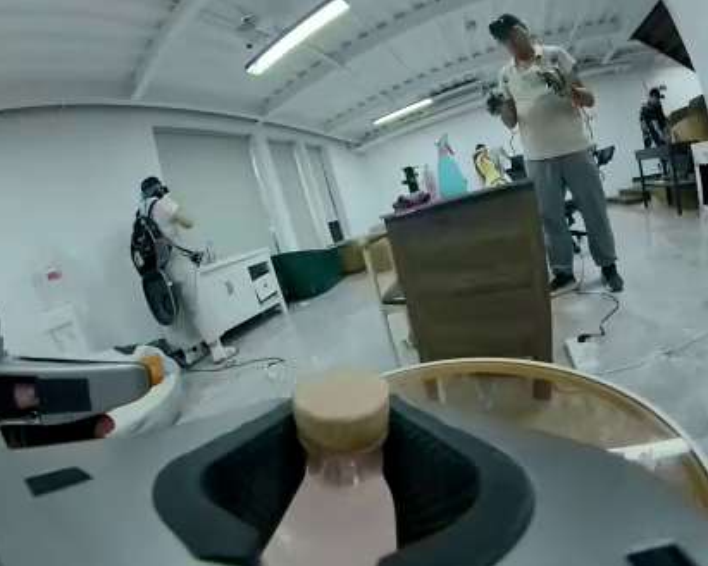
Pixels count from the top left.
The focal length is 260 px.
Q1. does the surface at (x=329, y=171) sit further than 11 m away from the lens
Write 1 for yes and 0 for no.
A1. 0

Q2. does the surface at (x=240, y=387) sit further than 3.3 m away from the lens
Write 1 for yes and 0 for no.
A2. 0

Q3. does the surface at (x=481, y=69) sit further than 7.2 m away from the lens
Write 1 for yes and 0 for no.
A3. 0

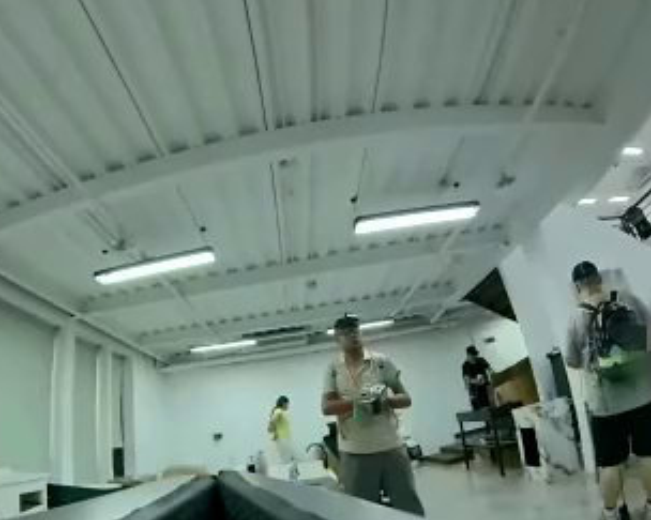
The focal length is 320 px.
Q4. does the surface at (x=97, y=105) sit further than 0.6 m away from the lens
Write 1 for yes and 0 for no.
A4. 1

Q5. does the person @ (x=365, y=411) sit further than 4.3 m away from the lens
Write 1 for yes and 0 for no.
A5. 0

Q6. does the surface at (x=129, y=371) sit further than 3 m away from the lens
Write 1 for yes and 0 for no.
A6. 1

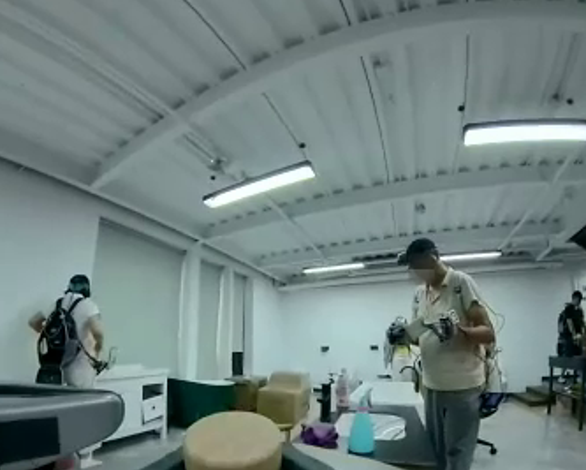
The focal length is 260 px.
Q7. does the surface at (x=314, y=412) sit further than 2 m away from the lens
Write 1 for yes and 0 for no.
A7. 1

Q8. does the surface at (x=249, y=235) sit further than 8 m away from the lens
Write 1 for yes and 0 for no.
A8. 0

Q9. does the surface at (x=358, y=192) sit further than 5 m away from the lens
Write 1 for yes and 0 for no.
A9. 0

